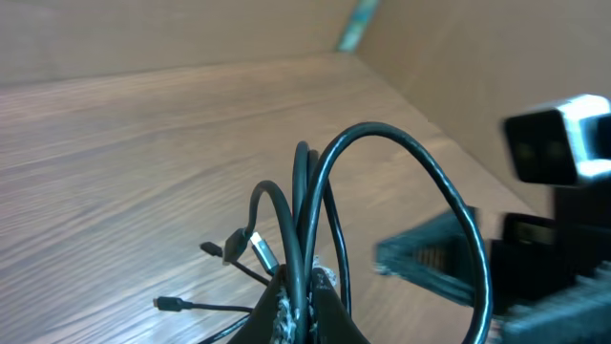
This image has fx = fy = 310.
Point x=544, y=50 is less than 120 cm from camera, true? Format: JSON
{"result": true}
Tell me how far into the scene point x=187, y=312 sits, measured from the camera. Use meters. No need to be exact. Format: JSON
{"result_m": 0.35}
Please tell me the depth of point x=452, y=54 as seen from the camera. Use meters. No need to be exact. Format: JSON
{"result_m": 0.74}
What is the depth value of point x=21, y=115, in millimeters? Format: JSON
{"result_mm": 435}
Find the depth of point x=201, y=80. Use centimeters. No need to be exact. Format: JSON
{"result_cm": 62}
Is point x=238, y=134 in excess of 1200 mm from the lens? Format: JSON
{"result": false}
